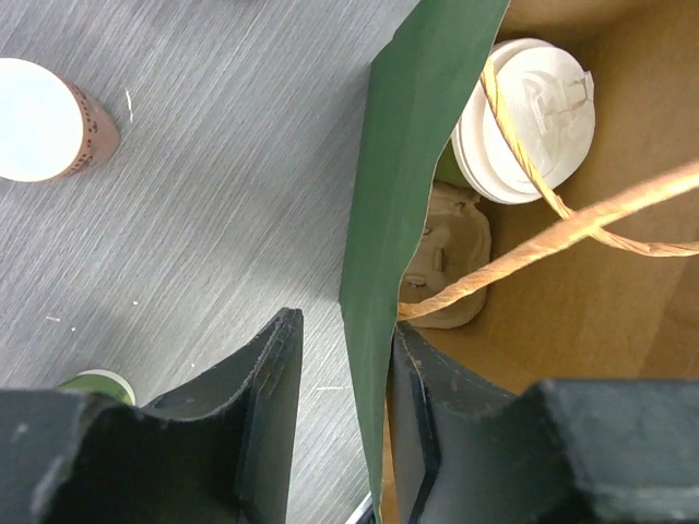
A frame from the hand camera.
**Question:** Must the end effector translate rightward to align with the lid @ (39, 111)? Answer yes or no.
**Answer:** no

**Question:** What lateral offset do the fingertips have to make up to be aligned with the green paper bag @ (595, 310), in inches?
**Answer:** 5.3 in right

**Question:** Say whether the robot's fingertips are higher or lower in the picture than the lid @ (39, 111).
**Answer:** lower

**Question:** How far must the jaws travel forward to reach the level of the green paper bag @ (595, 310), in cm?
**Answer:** 4.4 cm

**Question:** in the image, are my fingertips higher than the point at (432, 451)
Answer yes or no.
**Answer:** yes

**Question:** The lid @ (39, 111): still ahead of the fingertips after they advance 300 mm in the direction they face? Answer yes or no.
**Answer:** no

